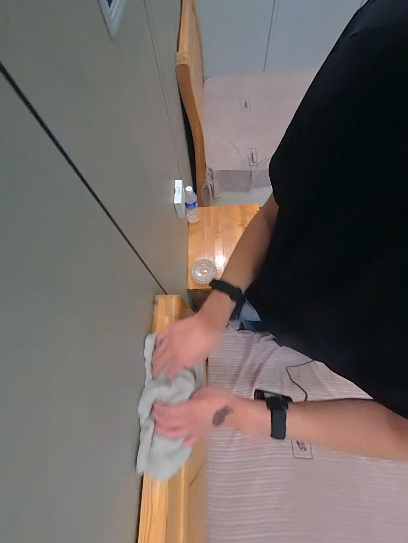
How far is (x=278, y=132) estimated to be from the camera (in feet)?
5.42

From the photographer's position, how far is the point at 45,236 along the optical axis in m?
0.42

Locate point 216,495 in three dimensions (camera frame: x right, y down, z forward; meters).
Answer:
(0.045, 0.821, 0.794)

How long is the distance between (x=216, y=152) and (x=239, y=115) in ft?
1.14

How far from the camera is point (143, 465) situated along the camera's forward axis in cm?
35.5

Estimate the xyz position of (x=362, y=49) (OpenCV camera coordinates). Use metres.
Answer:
(0.174, -0.245, 0.239)

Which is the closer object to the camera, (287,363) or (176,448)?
(176,448)

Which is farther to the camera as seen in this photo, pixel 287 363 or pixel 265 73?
pixel 265 73

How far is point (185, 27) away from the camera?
1869mm

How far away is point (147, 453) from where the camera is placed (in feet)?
1.21

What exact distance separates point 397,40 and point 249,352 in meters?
0.98

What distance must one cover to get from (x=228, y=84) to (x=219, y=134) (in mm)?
353

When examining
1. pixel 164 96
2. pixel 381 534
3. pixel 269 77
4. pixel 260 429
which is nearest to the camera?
pixel 260 429

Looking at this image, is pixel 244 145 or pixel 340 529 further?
pixel 244 145

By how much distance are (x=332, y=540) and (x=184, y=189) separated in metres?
1.48

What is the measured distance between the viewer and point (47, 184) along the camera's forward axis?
34.8 centimetres

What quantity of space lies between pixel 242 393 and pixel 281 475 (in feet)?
1.00

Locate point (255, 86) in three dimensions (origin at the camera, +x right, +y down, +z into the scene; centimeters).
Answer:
(38.8, -139.0, 163.0)

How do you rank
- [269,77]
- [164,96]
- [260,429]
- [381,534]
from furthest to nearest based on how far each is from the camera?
[269,77] > [164,96] > [381,534] > [260,429]

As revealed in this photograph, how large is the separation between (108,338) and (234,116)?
1777 millimetres

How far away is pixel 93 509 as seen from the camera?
0.50m

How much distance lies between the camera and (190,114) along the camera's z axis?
65.87 inches

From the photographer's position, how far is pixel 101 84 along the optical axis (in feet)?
2.44
